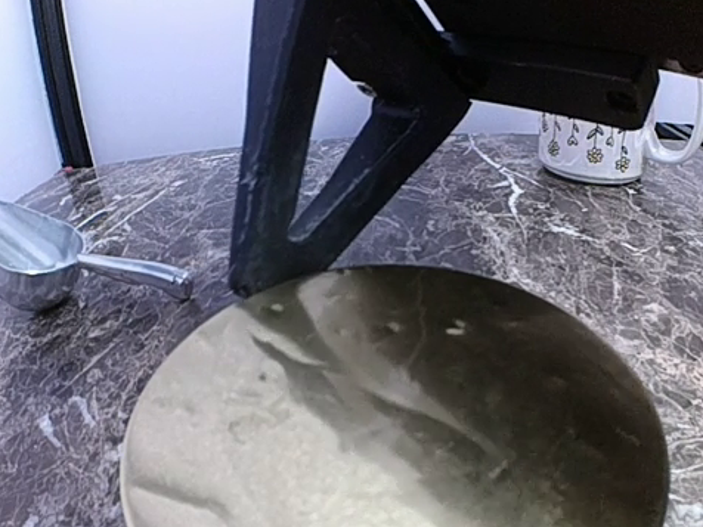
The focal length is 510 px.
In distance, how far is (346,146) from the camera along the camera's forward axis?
1.502 ft

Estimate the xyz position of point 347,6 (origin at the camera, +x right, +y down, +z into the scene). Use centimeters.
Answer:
(-0.1, -5.3, 9.6)

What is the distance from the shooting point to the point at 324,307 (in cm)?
9.3

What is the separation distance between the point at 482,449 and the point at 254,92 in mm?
77

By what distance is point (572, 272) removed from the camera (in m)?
0.231

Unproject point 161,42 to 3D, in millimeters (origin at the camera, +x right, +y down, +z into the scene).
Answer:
(-227, -264, 539)

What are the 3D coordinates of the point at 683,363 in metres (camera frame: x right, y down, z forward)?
(0.127, 0.037, 0.163)

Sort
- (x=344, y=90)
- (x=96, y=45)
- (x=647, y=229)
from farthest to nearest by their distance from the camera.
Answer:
1. (x=96, y=45)
2. (x=344, y=90)
3. (x=647, y=229)

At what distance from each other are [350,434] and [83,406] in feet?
0.513

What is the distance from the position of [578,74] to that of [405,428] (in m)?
0.082

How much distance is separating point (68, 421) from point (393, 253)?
17.5 centimetres

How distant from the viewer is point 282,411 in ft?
0.234

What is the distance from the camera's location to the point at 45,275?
0.222 meters

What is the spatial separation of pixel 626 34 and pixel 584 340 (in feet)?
0.202

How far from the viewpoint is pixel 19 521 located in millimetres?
127

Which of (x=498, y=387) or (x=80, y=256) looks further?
(x=80, y=256)

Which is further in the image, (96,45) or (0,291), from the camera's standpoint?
(96,45)

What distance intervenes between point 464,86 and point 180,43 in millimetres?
515

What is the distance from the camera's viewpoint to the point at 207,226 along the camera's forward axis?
12.72 inches

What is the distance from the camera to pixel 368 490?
59 mm

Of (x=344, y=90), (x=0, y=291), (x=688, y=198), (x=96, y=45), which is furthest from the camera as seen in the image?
(x=96, y=45)

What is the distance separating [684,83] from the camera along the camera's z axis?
0.482m

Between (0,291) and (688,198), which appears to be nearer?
(0,291)
